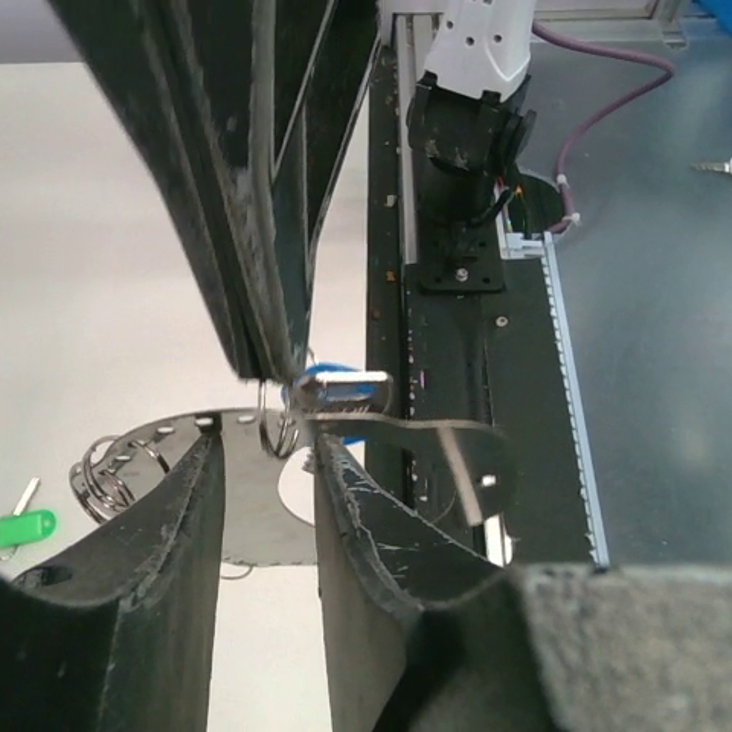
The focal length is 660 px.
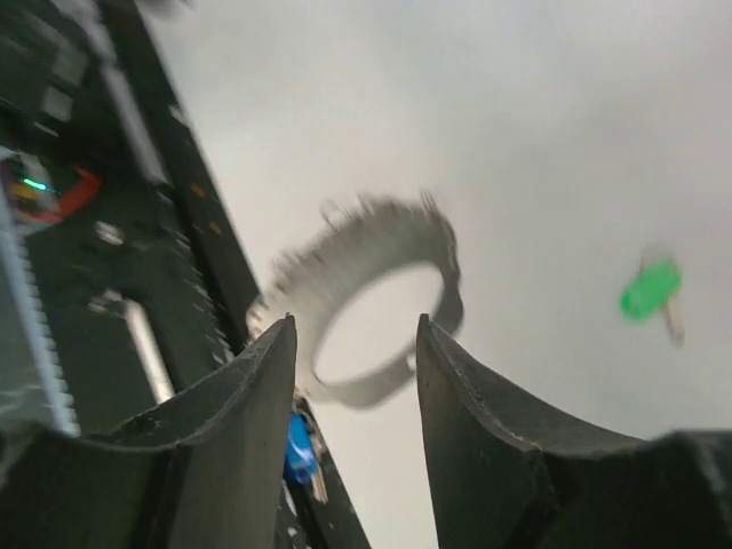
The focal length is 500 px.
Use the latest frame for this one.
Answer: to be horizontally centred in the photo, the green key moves left.
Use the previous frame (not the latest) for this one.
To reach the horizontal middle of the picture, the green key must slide right.
